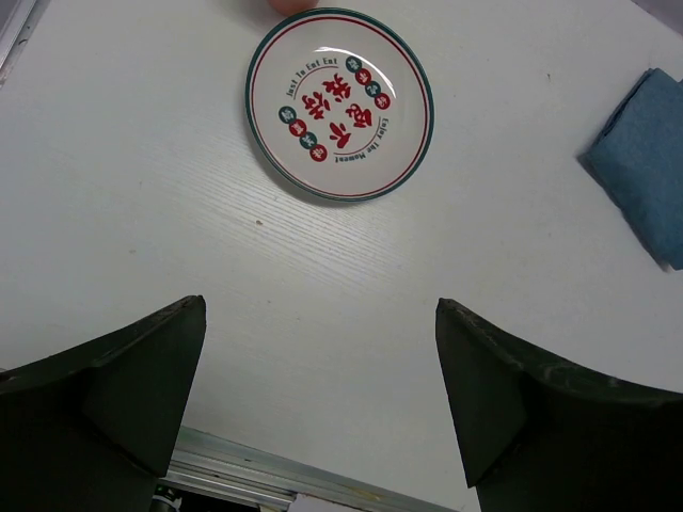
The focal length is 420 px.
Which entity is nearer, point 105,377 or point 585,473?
point 585,473

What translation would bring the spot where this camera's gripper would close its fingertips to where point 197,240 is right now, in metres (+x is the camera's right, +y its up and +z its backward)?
(-0.125, 0.036, -0.254)

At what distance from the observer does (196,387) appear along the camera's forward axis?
399 mm

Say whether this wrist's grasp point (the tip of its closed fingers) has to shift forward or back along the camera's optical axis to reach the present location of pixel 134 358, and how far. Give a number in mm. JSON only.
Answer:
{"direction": "back", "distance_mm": 51}

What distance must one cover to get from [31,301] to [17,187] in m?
0.101

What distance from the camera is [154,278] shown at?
1.285 ft

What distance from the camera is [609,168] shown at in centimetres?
51.2

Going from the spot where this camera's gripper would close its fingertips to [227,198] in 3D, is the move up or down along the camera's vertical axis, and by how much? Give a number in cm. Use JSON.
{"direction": "up", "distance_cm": 7.7}

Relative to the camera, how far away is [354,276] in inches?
17.44

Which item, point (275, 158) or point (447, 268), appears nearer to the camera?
point (275, 158)

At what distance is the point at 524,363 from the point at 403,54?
440 millimetres

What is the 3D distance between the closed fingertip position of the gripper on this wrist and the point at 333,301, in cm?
28.8

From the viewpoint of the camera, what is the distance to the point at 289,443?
0.420 metres

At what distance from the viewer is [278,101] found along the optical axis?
0.427 metres

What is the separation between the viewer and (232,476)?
1.330 ft

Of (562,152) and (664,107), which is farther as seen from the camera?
(664,107)

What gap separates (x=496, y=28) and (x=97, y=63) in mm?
444

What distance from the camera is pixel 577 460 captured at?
63 mm

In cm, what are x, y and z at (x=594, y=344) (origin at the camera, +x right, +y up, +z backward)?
(33.0, -10.6, -52.3)

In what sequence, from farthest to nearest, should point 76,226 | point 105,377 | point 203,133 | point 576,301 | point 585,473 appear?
1. point 576,301
2. point 203,133
3. point 76,226
4. point 105,377
5. point 585,473

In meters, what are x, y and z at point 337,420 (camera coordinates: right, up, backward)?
(0.004, -0.167, -0.433)

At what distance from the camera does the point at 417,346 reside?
460mm

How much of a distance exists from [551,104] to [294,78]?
1.065 ft

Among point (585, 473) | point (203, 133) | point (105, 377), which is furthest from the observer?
point (203, 133)

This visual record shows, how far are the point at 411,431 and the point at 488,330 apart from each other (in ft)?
1.270

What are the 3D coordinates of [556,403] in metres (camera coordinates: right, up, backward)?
(0.036, -0.023, -0.068)

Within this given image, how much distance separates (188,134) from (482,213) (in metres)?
0.332
